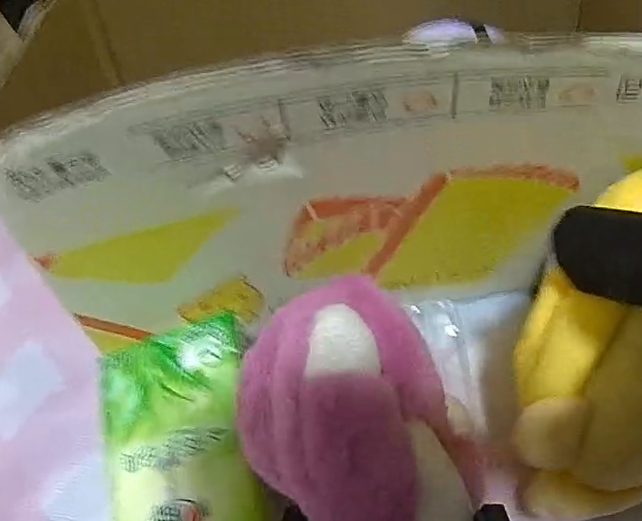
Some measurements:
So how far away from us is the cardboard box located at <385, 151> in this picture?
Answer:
14.2 cm
